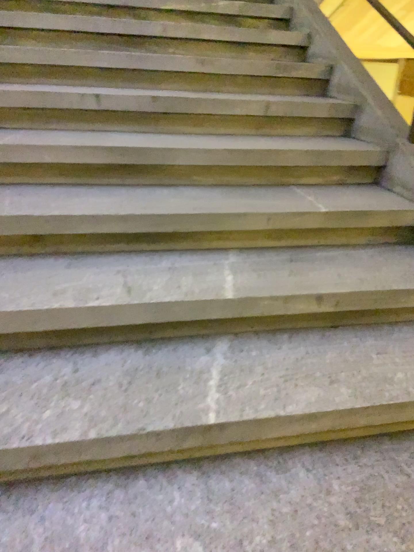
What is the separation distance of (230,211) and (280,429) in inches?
28.9

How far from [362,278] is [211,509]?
83 centimetres

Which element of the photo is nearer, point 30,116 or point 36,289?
point 36,289

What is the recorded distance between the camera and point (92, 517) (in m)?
1.00

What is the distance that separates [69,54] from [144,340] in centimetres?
162

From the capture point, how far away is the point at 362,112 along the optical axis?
7.02 feet

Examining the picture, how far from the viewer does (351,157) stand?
1.94m

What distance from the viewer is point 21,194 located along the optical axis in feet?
5.10

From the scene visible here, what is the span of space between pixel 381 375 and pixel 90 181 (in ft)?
3.95

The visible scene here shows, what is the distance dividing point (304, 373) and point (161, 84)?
157cm

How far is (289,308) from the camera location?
1396 millimetres

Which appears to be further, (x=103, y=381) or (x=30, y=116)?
(x=30, y=116)

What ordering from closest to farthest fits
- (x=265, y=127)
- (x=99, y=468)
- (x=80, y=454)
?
1. (x=80, y=454)
2. (x=99, y=468)
3. (x=265, y=127)

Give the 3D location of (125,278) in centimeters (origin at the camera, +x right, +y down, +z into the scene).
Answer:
(-24, 2, 139)

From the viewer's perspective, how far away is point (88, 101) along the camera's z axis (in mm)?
1930

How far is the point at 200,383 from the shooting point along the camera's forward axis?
1.20 meters

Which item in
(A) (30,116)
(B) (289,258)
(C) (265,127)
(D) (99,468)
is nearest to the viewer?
(D) (99,468)

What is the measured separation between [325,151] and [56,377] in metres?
1.40

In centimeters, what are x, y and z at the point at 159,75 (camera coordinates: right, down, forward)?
(-24, -98, 234)

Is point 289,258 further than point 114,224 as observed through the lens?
Yes

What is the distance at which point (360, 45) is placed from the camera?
11.3 feet

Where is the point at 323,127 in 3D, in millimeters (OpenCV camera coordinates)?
(564, -686, 2219)

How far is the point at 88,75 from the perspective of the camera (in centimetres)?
223
